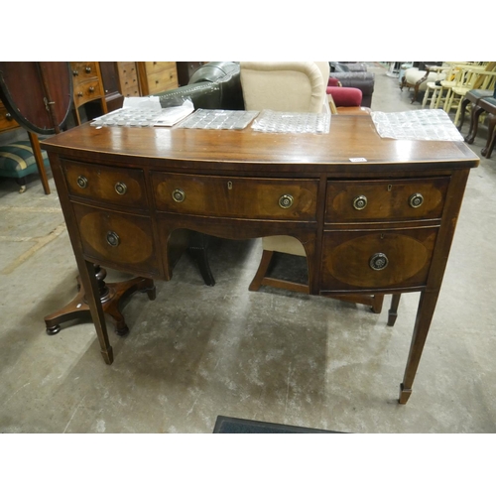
**Question:** Of the central drawer at column 235, row 196 and the cream upholstered armchair at column 288, row 99, which has the smaller depth?
**Answer:** central drawer

**Question:** how wide would u say the dark wood furniture at column 268, row 201 is
Answer in meters. A rough figure will do. Number only.
**Answer:** 1.1

**Question:** Please estimate the real-world length of the central drawer at column 235, row 196, taking its longest visible dimension. Answer in meters. A rough figure will do. Number only.
**Answer:** 0.4

**Question:** How long is the wooden table top from one end to the other in meters? A rough figure will do. Number only.
**Answer:** 1.2

**Question:** Out of the cream upholstered armchair at column 288, row 99 and the right drawer at column 385, row 199, which has the greater longest dimension?
**Answer:** cream upholstered armchair

